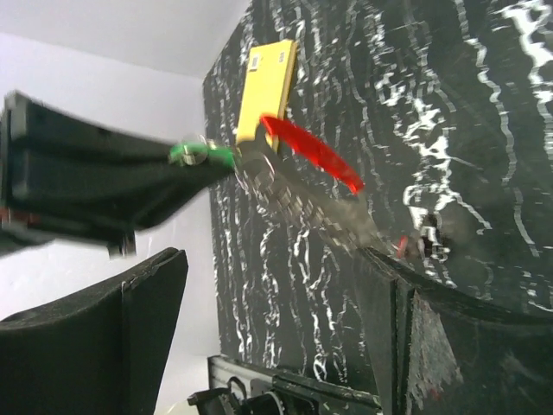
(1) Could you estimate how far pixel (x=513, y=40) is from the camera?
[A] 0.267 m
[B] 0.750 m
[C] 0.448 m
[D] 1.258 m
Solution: [A]
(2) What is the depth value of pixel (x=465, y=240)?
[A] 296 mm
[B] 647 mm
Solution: [A]
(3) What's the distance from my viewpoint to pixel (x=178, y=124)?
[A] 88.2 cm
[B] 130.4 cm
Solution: [A]
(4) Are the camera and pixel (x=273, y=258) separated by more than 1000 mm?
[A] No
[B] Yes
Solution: [A]
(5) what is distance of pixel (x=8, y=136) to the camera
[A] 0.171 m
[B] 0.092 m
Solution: [A]
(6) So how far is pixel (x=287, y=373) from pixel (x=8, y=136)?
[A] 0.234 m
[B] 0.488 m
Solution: [B]
